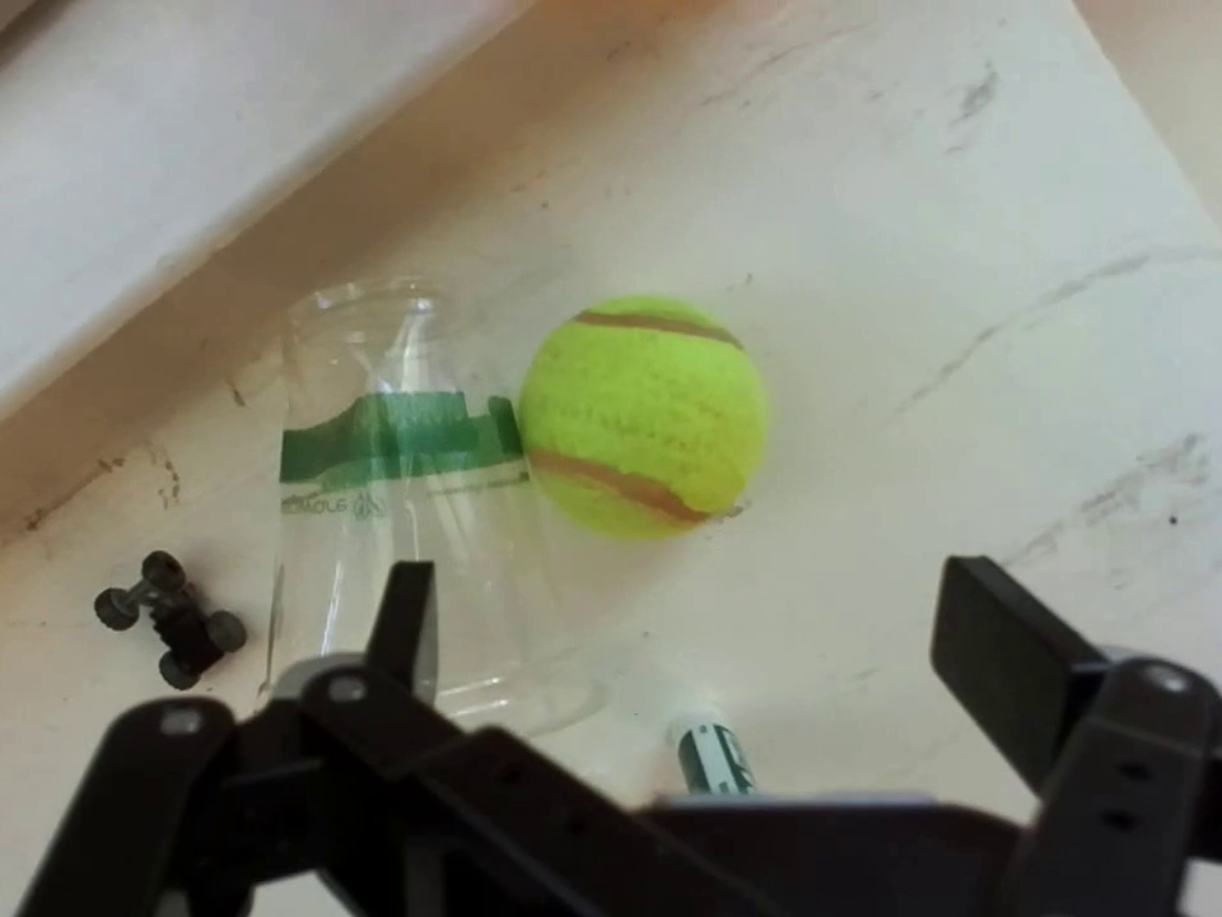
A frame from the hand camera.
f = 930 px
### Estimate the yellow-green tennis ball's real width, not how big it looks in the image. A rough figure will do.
Roughly 58 mm.

